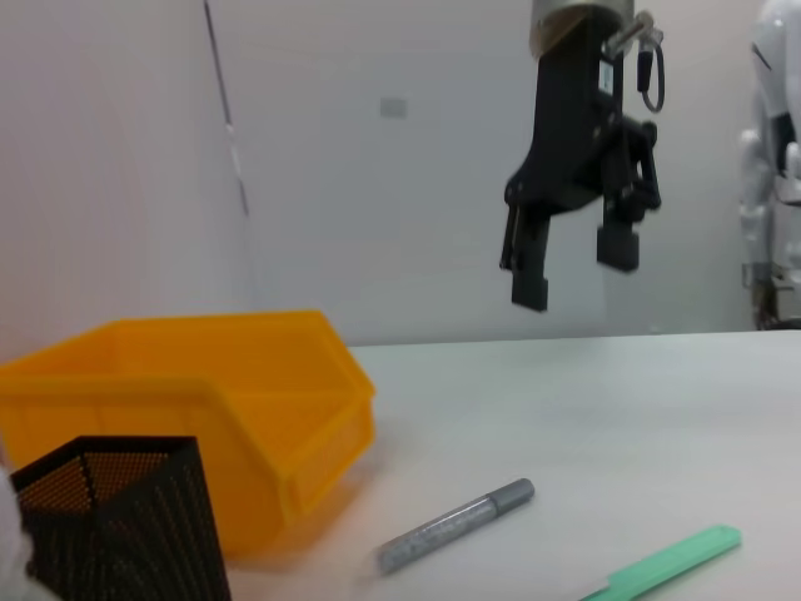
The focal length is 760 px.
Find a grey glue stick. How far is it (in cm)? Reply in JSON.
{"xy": [457, 527], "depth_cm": 43.8}
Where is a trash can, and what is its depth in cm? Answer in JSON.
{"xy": [188, 388], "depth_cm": 41.8}
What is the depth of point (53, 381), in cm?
44.9
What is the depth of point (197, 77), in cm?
81.6
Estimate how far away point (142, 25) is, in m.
0.735
